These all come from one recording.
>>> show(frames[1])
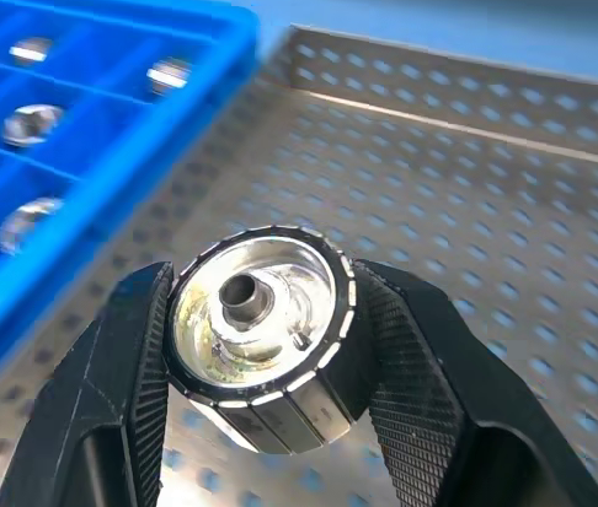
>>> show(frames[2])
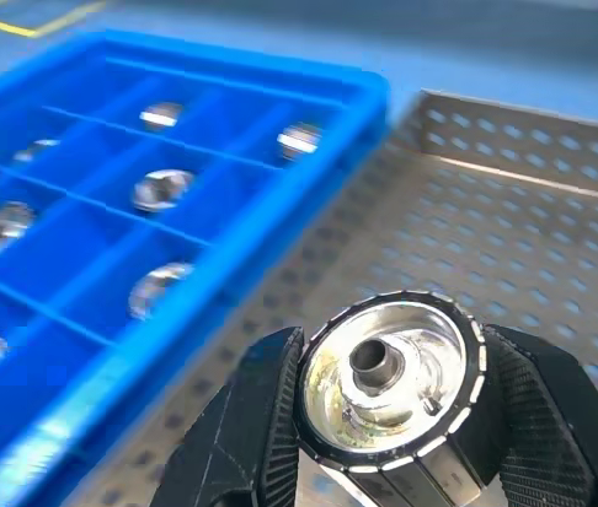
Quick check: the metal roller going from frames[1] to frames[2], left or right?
Right.
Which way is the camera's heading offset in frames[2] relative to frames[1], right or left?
Left.
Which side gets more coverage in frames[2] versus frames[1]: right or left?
Left.
